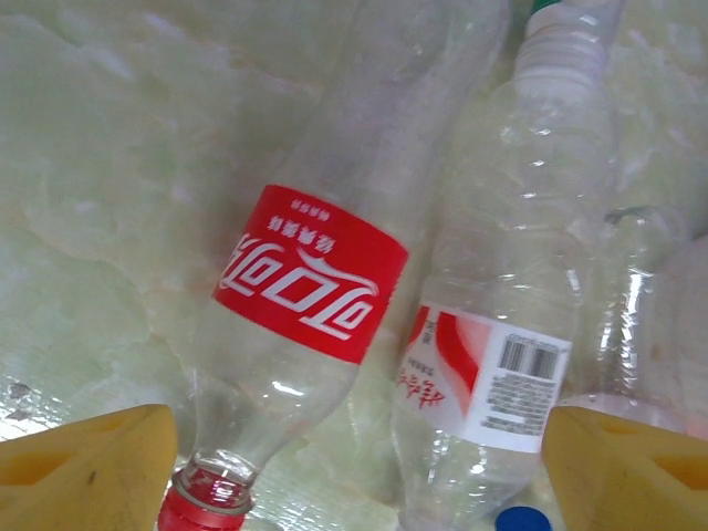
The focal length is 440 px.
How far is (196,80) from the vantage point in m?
0.176

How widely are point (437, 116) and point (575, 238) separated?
91 millimetres

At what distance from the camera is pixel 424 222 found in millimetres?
222

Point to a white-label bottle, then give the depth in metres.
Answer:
(492, 371), 0.170 metres

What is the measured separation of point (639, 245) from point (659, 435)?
0.252 m

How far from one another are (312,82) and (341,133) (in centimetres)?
2.5

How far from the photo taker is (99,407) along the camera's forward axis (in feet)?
0.564

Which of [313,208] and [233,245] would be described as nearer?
[313,208]

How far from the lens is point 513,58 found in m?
0.234

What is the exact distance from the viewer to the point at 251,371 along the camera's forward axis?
0.463 ft

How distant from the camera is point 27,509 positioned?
0.178ft

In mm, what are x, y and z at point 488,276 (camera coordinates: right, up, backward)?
(55, -4, -178)

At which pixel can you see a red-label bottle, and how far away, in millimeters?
(310,277), 138 millimeters

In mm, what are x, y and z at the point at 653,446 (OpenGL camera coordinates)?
(50, -30, -71)

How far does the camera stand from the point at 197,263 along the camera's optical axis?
18.2 cm

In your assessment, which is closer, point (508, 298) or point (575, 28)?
point (508, 298)

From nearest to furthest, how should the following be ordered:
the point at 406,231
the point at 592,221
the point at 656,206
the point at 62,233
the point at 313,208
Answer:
the point at 313,208
the point at 62,233
the point at 592,221
the point at 406,231
the point at 656,206

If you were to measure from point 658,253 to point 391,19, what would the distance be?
233 millimetres

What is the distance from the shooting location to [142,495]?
0.081 metres
